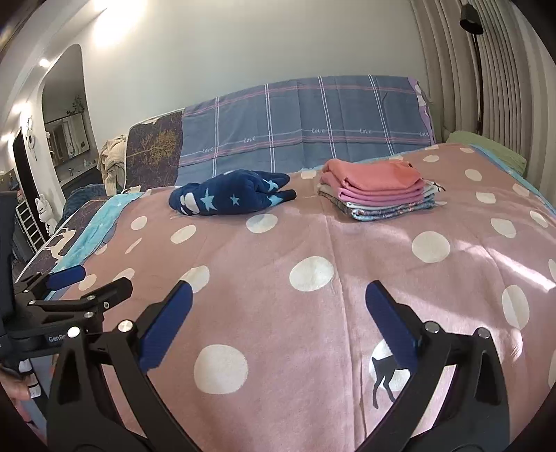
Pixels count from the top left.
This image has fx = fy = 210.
1. How much farther from the viewer is pixel (x=121, y=190) than pixel (x=176, y=373), in m? Tell me briefly.
It's 0.947 m deeper.
2. How much farther from the viewer is pixel (x=156, y=116) than pixel (x=306, y=218), in m? Tell me briefly.
It's 0.702 m deeper.
3. How much farther from the viewer is pixel (x=112, y=153) than pixel (x=186, y=390), in m? Tell me briefly.
It's 0.917 m deeper.
4. depth from camera for pixel (x=268, y=228)
[m] Tell me briefly.
Depth: 0.433 m.
5. For the log: distance between pixel (x=176, y=373) and pixel (x=121, y=190), in m? Tell me briefly.
They're about 1.390 m apart.
